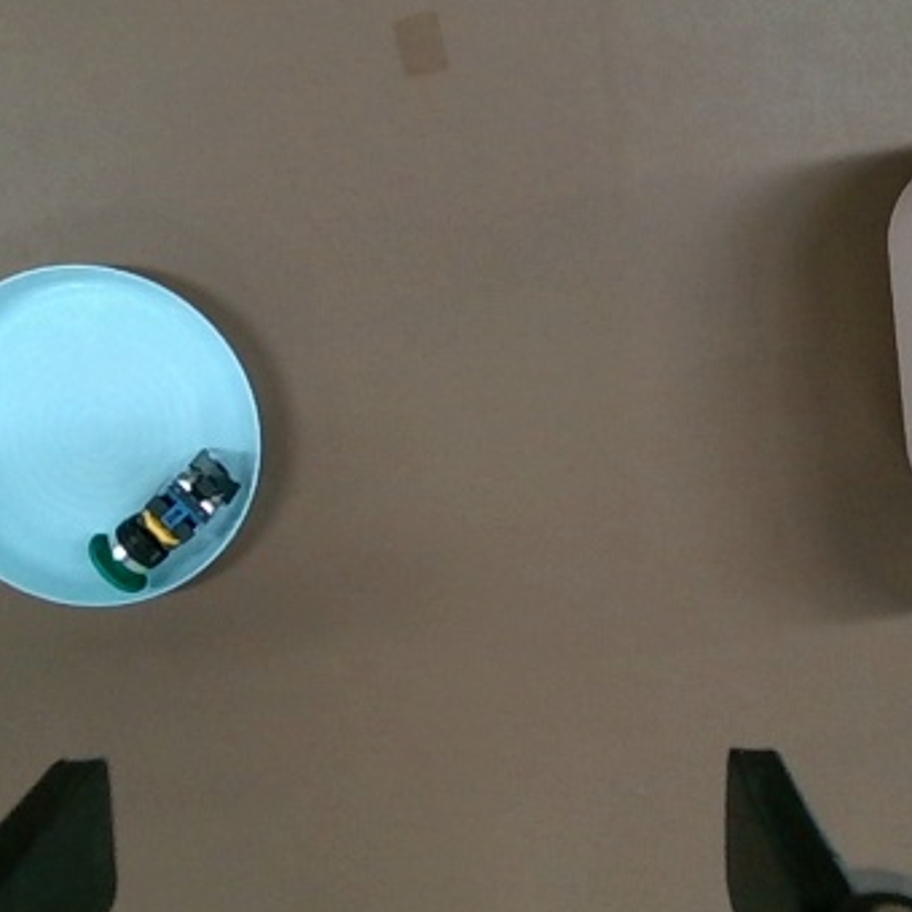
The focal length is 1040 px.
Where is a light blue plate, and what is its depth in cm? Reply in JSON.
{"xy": [73, 387], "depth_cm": 56.1}
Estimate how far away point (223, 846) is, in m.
0.606
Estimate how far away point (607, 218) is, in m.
0.554
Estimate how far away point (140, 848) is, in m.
0.606
